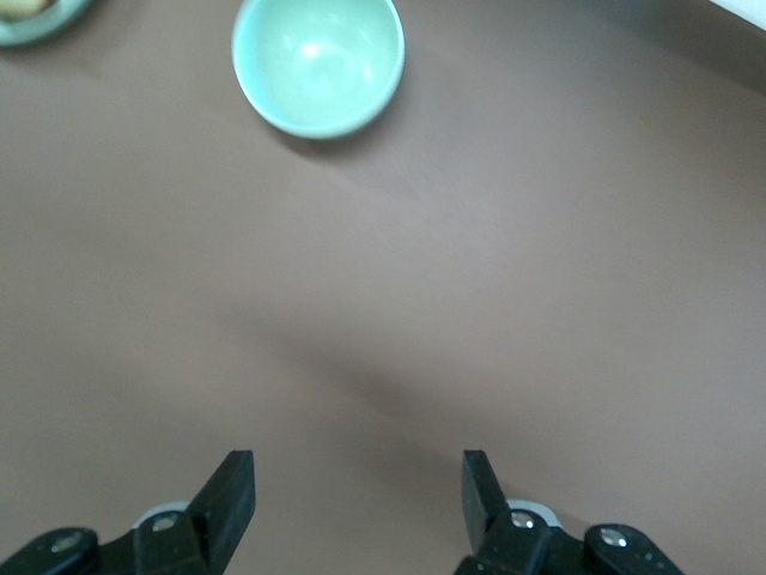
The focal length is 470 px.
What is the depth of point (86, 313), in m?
0.43
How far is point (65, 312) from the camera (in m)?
0.44
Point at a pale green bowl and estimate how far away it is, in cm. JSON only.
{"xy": [317, 62], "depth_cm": 40.4}
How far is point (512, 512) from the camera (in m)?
0.11
